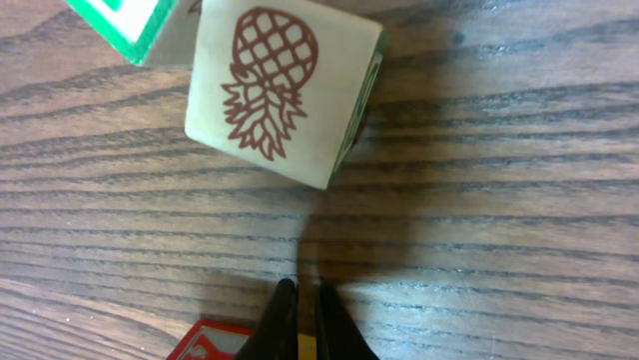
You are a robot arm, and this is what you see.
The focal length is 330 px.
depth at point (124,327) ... 5.3 in.
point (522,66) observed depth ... 2.8 in.
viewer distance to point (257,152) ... 2.4 in.
